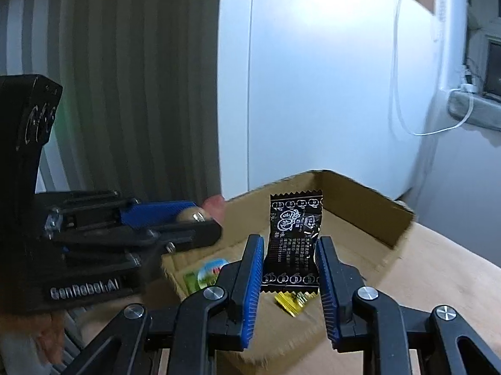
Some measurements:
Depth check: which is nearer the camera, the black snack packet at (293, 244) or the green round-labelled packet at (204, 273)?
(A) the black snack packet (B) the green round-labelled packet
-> A
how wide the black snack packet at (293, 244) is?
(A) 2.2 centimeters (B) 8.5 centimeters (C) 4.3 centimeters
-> A
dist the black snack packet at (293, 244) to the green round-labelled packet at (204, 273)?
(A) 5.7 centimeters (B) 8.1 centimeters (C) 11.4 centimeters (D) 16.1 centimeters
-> D
